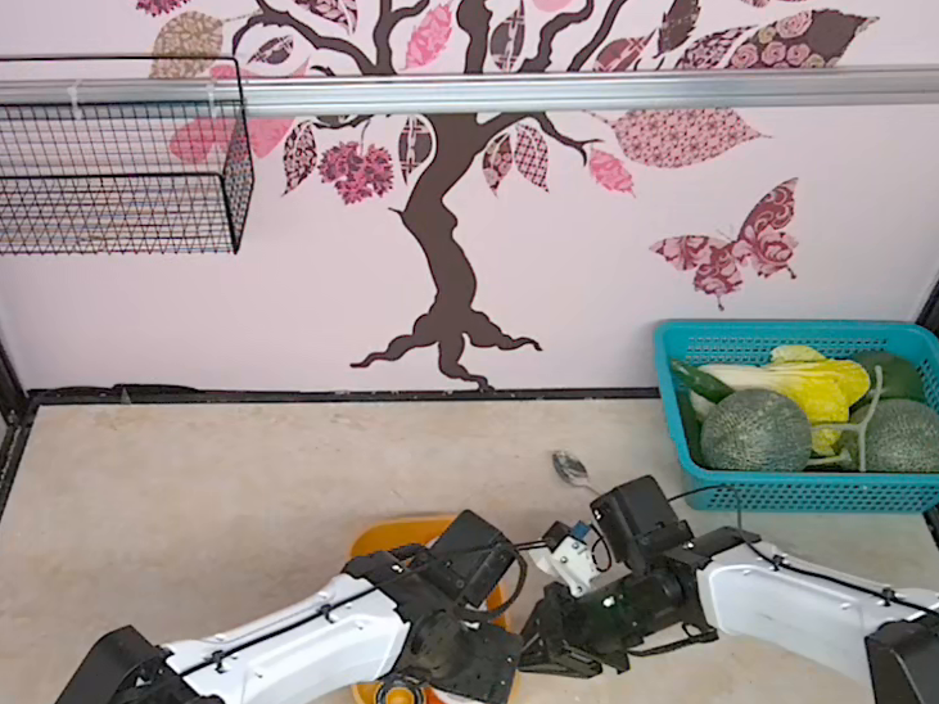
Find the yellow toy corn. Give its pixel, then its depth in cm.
(827, 391), 110.9 cm
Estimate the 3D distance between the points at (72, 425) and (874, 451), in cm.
98.0
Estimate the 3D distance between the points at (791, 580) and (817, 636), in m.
0.045
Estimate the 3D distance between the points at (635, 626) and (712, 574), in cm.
13.9
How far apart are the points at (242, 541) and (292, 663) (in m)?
0.551
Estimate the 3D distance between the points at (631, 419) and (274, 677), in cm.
79.4
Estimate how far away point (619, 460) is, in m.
1.167
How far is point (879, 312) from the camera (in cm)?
119.1
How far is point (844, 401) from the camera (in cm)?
109.9
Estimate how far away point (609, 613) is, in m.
0.817
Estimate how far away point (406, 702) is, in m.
0.942
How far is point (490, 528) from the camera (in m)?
0.731
